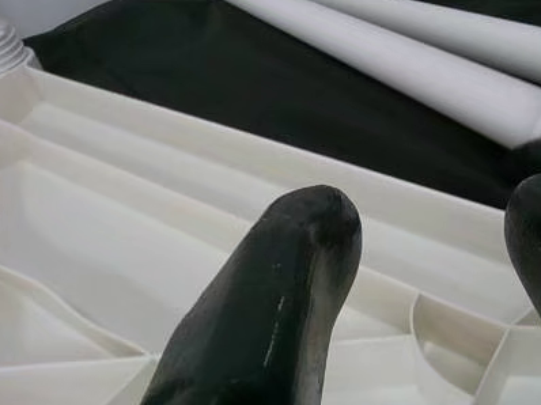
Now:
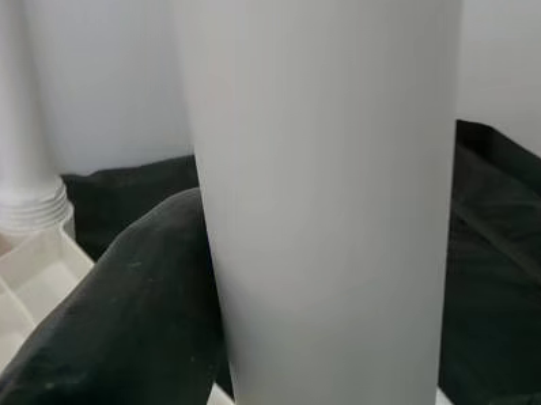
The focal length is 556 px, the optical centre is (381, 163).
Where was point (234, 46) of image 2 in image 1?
out of view
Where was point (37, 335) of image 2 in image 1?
on the gripper
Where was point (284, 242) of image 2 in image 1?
out of view
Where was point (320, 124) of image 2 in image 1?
out of view
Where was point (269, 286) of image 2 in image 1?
out of view
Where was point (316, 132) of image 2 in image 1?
out of view
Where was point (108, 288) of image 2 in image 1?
on the gripper
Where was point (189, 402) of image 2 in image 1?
on the gripper
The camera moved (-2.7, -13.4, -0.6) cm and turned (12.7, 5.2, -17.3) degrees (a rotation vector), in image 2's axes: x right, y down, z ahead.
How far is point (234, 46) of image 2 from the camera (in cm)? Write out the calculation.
In image 1: out of view, so can't triangulate
Estimated depth ≈ 6.1 cm
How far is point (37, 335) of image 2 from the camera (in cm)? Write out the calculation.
In image 1: it moves with the camera, so can't triangulate
Estimated depth ≈ 5.9 cm
